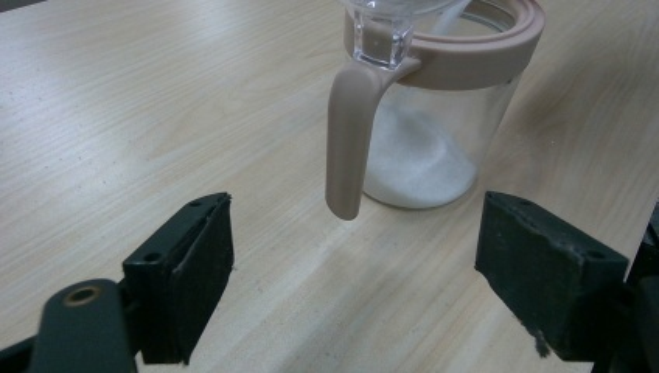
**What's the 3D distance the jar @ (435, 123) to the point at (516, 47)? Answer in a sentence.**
In the real scene, the jar @ (435, 123) and the point at (516, 47) are separated by 3.9 cm, point to point.

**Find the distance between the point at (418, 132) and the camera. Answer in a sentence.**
In camera coordinates, the point at (418, 132) has a depth of 14.6 cm.

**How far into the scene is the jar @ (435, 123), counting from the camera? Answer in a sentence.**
The distance from the camera to the jar @ (435, 123) is 14.1 cm.

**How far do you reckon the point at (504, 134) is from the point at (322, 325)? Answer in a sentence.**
The distance from the point at (504, 134) to the point at (322, 325) is 17.0 cm.

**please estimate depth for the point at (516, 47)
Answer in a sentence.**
The depth of the point at (516, 47) is 11.8 cm.

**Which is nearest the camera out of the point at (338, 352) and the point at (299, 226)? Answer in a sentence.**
Of the point at (338, 352) and the point at (299, 226), the lower depth value goes to the point at (338, 352).

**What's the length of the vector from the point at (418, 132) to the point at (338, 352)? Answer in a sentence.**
The direct distance between the point at (418, 132) and the point at (338, 352) works out to 9.8 cm.

